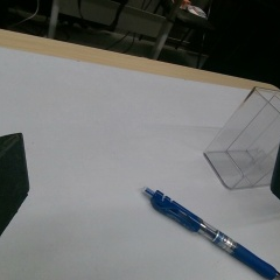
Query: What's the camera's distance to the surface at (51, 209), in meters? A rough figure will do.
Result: 0.20 meters
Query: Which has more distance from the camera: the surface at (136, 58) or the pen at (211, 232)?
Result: the surface at (136, 58)
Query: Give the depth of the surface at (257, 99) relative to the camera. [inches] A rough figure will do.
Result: 10 inches
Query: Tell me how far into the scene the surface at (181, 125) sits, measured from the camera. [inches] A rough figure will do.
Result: 14 inches
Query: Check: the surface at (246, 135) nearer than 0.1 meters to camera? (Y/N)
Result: N
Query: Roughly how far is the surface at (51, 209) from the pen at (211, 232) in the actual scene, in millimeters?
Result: 142 millimeters
